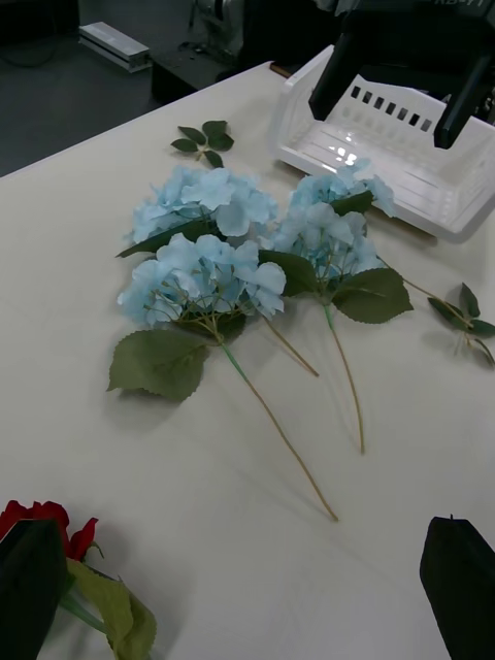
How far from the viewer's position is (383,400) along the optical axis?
0.456m

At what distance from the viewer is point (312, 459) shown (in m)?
0.395

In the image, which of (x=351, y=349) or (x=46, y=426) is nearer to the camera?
(x=46, y=426)

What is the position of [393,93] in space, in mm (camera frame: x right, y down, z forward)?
(278, -446, 752)

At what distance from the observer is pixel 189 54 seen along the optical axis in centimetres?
221.0

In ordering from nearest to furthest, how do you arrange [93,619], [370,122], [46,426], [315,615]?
1. [93,619]
2. [315,615]
3. [46,426]
4. [370,122]

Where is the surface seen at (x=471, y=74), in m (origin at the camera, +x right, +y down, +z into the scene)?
(0.148, -0.168, 0.262)

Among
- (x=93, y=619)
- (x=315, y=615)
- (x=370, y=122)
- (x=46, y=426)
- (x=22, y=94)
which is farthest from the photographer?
(x=22, y=94)

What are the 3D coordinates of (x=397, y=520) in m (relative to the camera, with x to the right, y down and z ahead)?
(0.144, 0.180, 0.380)

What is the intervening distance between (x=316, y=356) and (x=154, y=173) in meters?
0.361

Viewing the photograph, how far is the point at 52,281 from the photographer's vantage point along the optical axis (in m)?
0.443

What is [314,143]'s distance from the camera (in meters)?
0.743

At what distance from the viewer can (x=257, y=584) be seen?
0.321 meters

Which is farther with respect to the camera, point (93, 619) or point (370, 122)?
point (370, 122)

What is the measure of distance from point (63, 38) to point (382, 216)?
8.407ft

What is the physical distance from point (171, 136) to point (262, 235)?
0.306 metres

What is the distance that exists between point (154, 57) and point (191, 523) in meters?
2.397

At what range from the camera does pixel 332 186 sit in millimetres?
526

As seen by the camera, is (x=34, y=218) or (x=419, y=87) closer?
(x=419, y=87)

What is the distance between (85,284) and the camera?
451 mm

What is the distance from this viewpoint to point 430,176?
77.5 cm

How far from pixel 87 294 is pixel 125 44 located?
2.491 meters

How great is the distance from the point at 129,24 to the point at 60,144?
1499mm
